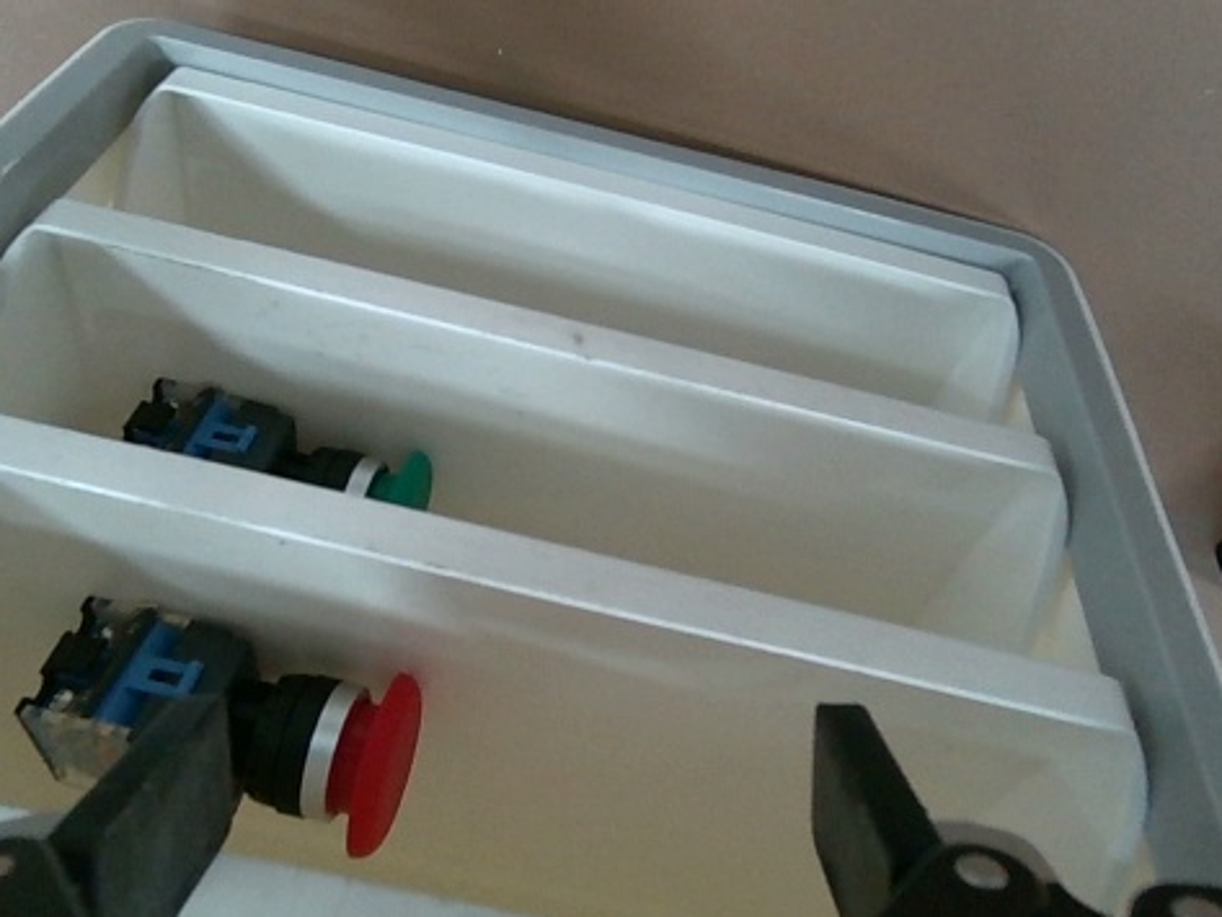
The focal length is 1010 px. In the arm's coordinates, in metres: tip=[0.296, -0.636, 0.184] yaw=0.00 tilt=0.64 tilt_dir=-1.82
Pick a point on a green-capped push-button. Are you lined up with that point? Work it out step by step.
Green-capped push-button: pixel (280, 453)
Where the gripper would land if it went straight down: (521, 759)
Offset right in the image ≈ -0.087 m
Offset up in the image ≈ -0.030 m, ignoring height (the point only appears above the landing spot because of the viewpoint)
Image right, in the arm's axes = (cos(yaw), sin(yaw)) = (cos(0.00), sin(0.00)) = (1.000, 0.000)
Image up, in the arm's axes = (-sin(yaw), cos(yaw)) = (0.000, 1.000)
Move = offset right * image right + offset up * image up = -0.087 * (1.000, 0.000) + (-0.030) * (0.000, 1.000) = (-0.087, -0.030) m
Goal = tip + move = (0.296, -0.636) + (-0.087, -0.030) = (0.209, -0.666) m
Distance to move = sqrt((-0.087)^2 + (-0.030)^2) = 0.092 m
Lined up (within 0.02 m)? 0.092 >= 0.02, so no
